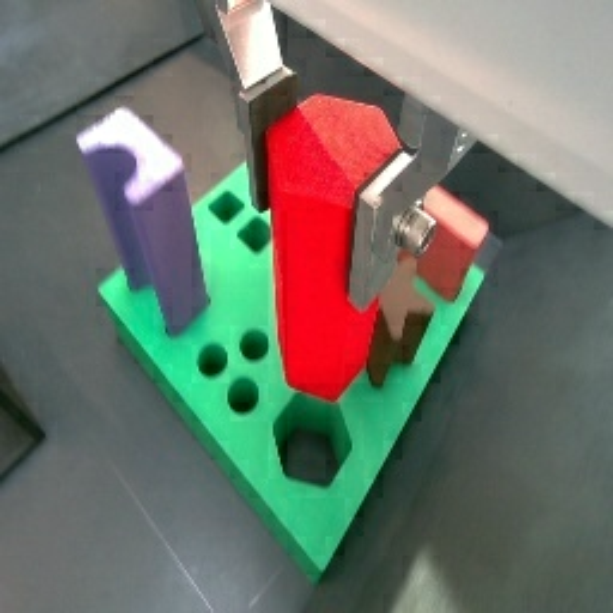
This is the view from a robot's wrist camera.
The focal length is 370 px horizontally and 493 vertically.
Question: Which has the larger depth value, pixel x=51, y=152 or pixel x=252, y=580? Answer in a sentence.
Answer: Of the pair pixel x=51, y=152 and pixel x=252, y=580, the one farther out is pixel x=51, y=152.

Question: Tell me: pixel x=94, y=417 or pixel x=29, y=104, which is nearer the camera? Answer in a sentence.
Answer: Weighing pixel x=94, y=417 against pixel x=29, y=104 for camera distance, the nearer is pixel x=94, y=417.

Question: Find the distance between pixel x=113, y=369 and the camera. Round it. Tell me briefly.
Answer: The range from the camera to pixel x=113, y=369 is 32 cm.

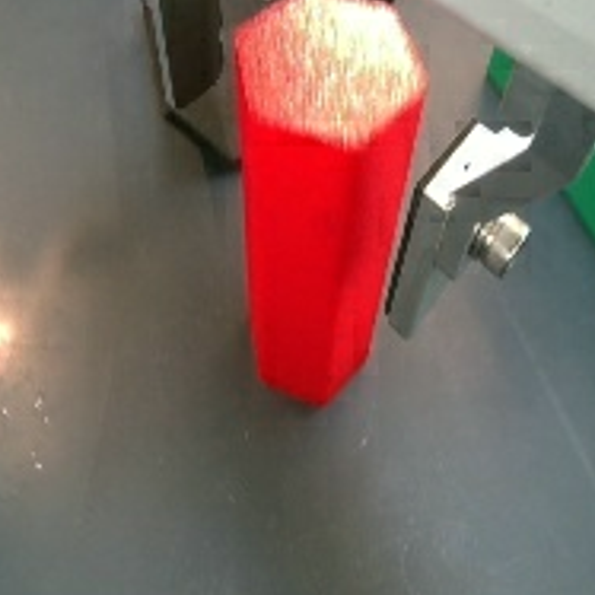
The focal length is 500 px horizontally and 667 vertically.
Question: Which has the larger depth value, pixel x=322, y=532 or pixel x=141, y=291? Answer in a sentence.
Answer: Of the pair pixel x=322, y=532 and pixel x=141, y=291, the one farther out is pixel x=141, y=291.

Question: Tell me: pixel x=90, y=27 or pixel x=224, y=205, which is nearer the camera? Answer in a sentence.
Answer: Weighing pixel x=90, y=27 against pixel x=224, y=205 for camera distance, the nearer is pixel x=224, y=205.

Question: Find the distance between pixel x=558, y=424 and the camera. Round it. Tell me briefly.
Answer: The range from the camera to pixel x=558, y=424 is 20 cm.

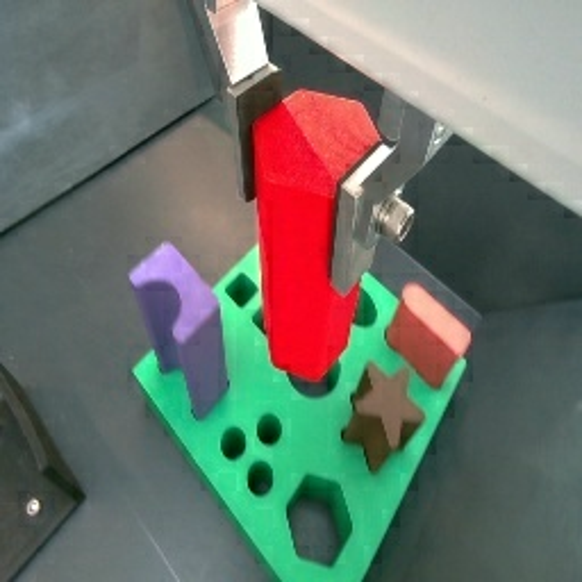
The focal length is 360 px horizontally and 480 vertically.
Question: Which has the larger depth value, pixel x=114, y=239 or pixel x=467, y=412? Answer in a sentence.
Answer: Of the pair pixel x=114, y=239 and pixel x=467, y=412, the one farther out is pixel x=114, y=239.

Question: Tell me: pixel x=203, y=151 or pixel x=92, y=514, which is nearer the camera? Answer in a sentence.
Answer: Weighing pixel x=203, y=151 against pixel x=92, y=514 for camera distance, the nearer is pixel x=92, y=514.

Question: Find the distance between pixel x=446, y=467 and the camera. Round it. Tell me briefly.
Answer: The range from the camera to pixel x=446, y=467 is 32 cm.

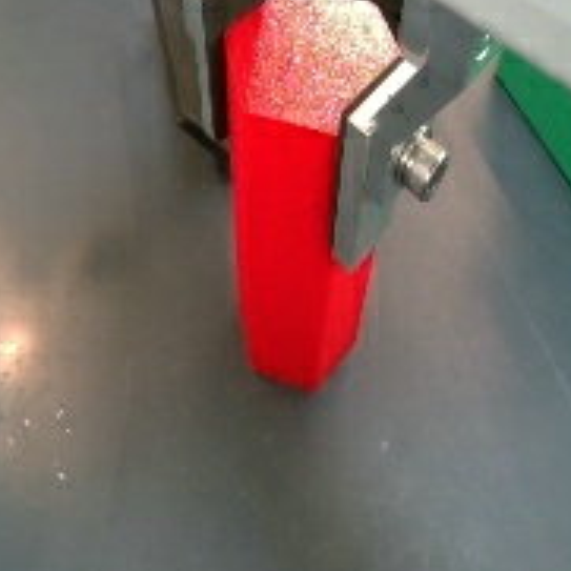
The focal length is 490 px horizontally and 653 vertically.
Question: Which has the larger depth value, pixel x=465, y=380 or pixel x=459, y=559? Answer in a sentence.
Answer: Of the pair pixel x=465, y=380 and pixel x=459, y=559, the one farther out is pixel x=465, y=380.

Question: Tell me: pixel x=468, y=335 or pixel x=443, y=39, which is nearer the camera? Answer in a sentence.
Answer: Weighing pixel x=468, y=335 against pixel x=443, y=39 for camera distance, the nearer is pixel x=443, y=39.

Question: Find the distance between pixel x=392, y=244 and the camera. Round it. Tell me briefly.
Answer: The range from the camera to pixel x=392, y=244 is 23 cm.

